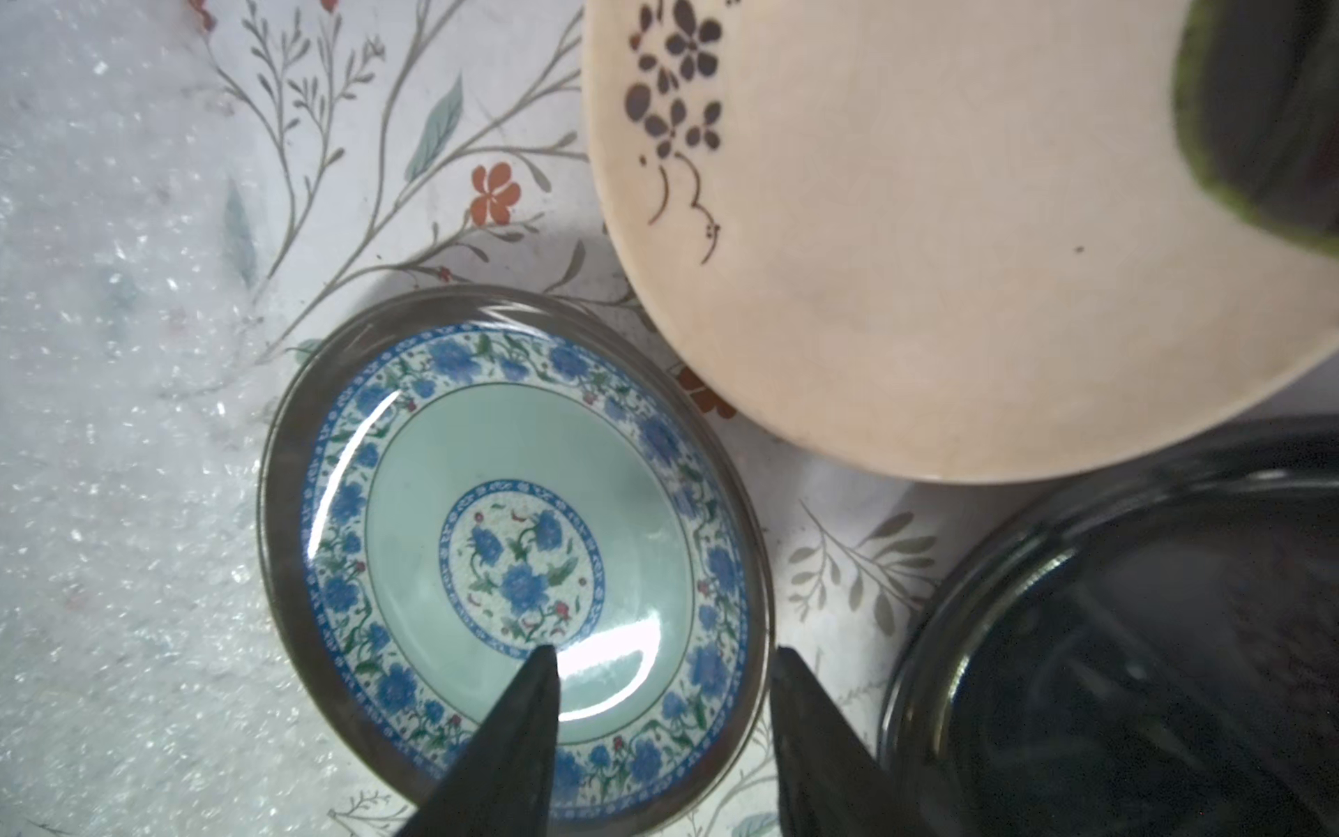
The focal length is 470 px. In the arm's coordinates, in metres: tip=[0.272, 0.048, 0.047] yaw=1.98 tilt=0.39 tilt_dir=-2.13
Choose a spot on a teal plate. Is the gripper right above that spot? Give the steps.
Teal plate: pixel (507, 521)
Where the gripper would land: (694, 593)
Gap right in the image ≈ -0.056 m
Gap up in the image ≈ 0.014 m
Image right, in the arm's axes = (cos(yaw), sin(yaw)) = (cos(1.98), sin(1.98)) = (-0.398, 0.917)
Image up, in the arm's axes = (-sin(yaw), cos(yaw)) = (-0.917, -0.398)
Move = gap right × image right + gap up × image up = -0.056 × (-0.398, 0.917) + 0.014 × (-0.917, -0.398) = (0.009, -0.057) m
Target = tip + move = (0.272, 0.048) + (0.009, -0.057) = (0.281, -0.009) m
Length of the move = √(0.009² + (-0.057)²) = 0.058 m
Lined up (within 0.02 m)? 0.058 ≥ 0.02, so no
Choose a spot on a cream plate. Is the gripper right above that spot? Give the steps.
Cream plate: pixel (943, 252)
Where the gripper would land: (694, 593)
Gap right in the image ≈ 0.055 m
Gap up in the image ≈ 0.082 m
Image right, in the arm's axes = (cos(yaw), sin(yaw)) = (cos(1.98), sin(1.98)) = (-0.398, 0.917)
Image up, in the arm's axes = (-sin(yaw), cos(yaw)) = (-0.917, -0.398)
Move = gap right × image right + gap up × image up = 0.055 × (-0.398, 0.917) + 0.082 × (-0.917, -0.398) = (-0.097, 0.018) m
Target = tip + move = (0.272, 0.048) + (-0.097, 0.018) = (0.175, 0.066) m
Length of the move = √((-0.097)² + 0.018²) = 0.099 m
Lined up (within 0.02 m)? 0.099 ≥ 0.02, so no
